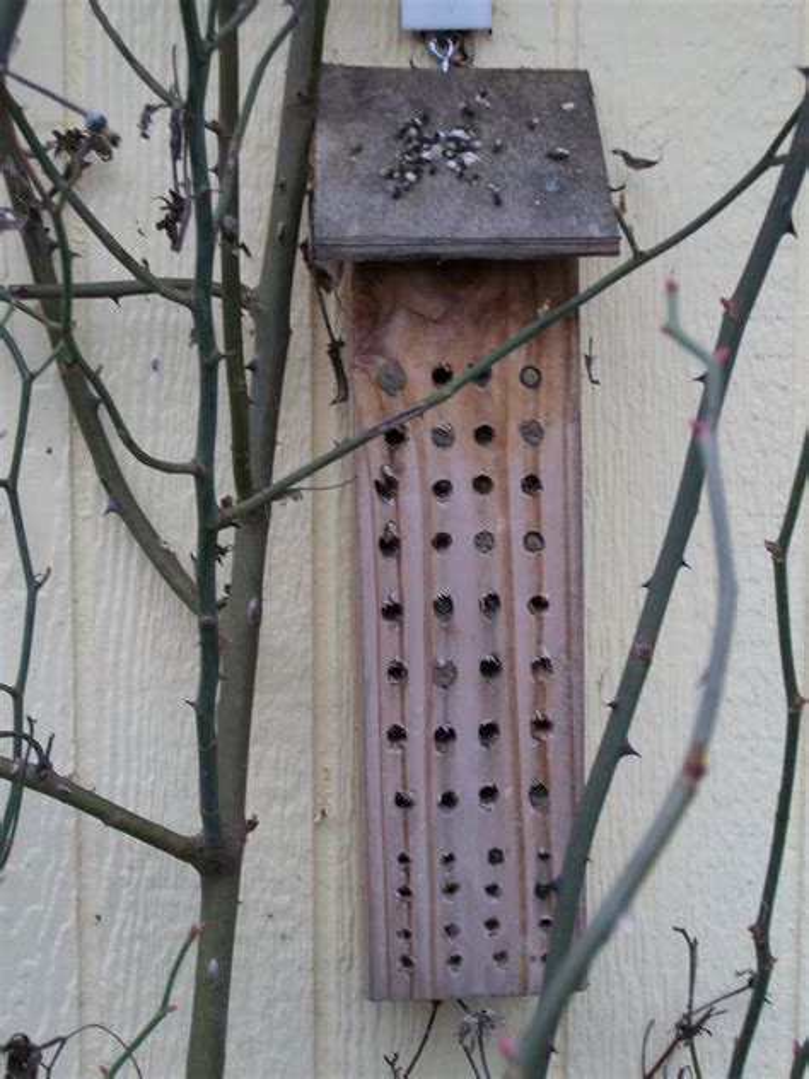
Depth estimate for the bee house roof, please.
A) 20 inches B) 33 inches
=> B)
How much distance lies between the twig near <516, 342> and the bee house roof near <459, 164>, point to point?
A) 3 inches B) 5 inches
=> B)
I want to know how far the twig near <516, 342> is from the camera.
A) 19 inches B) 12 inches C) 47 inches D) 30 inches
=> D)
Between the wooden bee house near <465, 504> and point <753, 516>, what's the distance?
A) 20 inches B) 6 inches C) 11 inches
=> B)
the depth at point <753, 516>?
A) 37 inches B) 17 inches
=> A)
